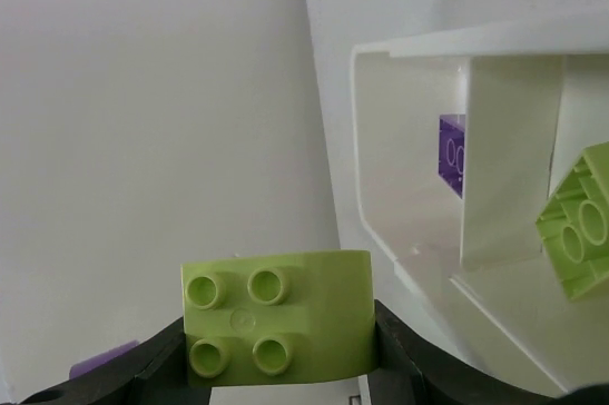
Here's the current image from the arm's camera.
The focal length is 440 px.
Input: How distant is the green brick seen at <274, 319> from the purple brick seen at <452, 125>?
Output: Roughly 0.147 m.
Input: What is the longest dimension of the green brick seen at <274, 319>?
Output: Estimated 0.049 m.
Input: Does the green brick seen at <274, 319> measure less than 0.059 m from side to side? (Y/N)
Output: Y
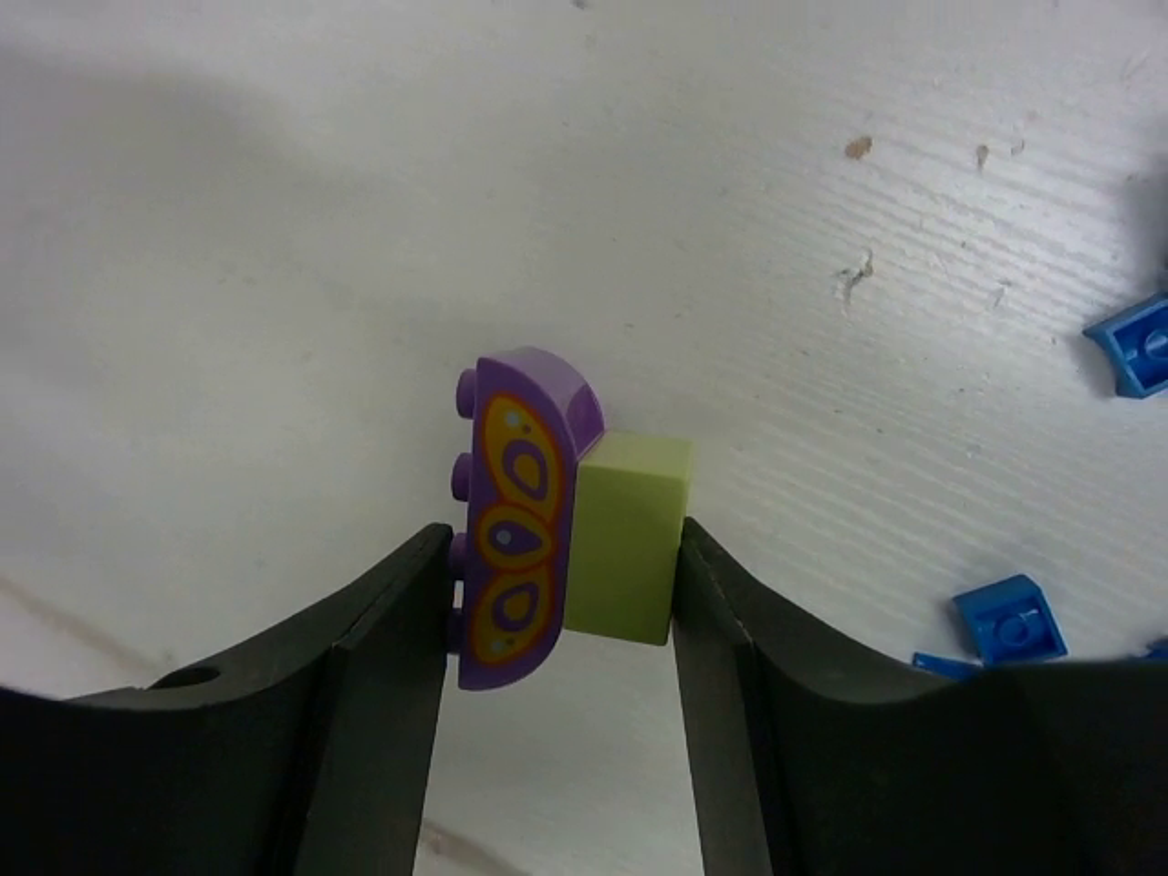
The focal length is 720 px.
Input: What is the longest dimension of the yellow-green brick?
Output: Estimated 0.038 m.
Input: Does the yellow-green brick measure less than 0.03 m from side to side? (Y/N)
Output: Y
